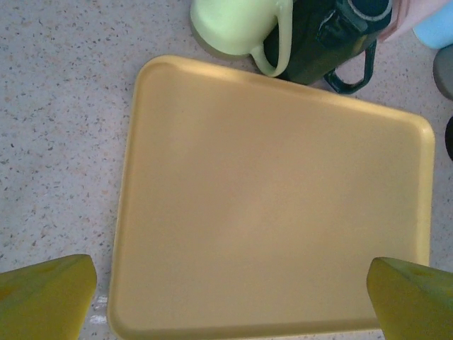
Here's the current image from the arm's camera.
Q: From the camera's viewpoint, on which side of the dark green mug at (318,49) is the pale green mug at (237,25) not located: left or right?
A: right
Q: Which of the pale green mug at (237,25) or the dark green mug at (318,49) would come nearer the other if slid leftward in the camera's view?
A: the dark green mug
